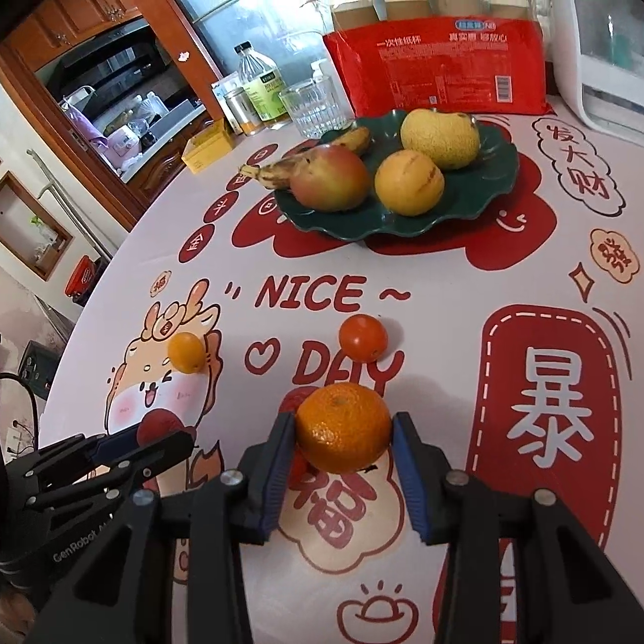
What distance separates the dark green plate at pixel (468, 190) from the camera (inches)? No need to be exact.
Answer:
8 inches
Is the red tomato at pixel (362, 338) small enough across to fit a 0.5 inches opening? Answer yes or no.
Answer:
no
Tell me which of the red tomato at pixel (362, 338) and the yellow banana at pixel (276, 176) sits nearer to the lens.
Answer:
the red tomato
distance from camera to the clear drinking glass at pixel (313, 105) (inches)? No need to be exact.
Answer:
13 inches
